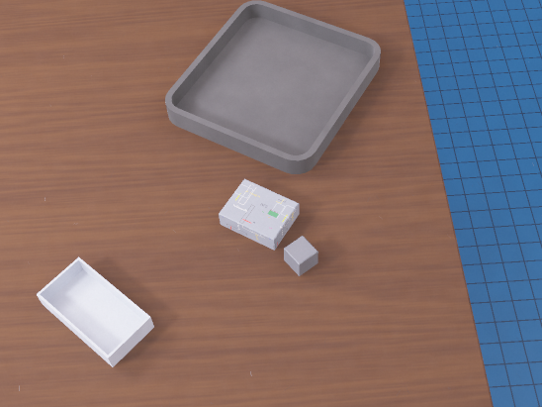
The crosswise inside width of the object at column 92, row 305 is 0.048 m.
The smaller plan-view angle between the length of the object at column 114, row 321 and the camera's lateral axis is 41°.
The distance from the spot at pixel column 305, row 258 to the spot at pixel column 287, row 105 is 0.211 m.
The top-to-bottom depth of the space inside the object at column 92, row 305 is 0.018 m.
